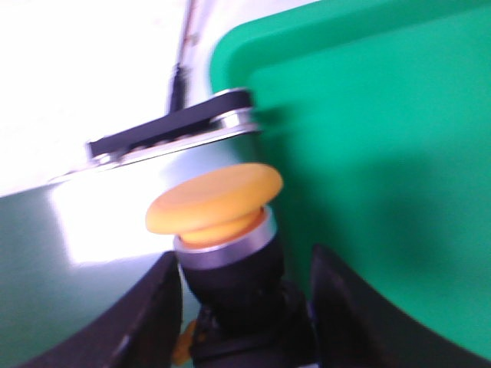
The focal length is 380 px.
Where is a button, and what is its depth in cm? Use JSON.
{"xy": [215, 201], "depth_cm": 10.0}
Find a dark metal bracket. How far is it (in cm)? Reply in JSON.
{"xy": [168, 131], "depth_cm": 22.6}
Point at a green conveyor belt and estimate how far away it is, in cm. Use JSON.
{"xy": [45, 283], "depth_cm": 22.2}
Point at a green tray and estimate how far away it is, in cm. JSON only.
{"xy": [384, 139], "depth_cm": 26.5}
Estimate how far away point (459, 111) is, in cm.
25.9
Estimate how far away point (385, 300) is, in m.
0.083
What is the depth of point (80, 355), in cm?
6.7
